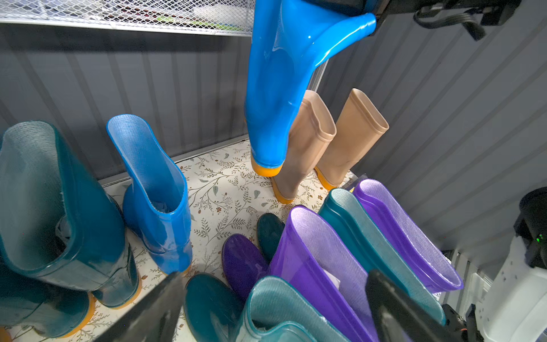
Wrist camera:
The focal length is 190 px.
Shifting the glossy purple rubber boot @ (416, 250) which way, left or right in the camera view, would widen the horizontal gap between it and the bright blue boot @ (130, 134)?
Right
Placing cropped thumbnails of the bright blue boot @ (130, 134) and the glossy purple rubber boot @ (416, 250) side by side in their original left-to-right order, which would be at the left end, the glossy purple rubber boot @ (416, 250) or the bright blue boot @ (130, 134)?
The bright blue boot
